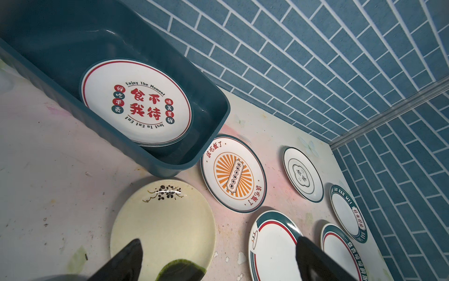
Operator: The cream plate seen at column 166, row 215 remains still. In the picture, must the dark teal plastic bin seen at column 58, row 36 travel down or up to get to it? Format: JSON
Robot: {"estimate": "down"}
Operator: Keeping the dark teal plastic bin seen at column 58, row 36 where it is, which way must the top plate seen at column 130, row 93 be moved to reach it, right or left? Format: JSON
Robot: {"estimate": "left"}
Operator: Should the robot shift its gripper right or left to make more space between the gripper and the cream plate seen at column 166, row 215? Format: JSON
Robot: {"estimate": "right"}
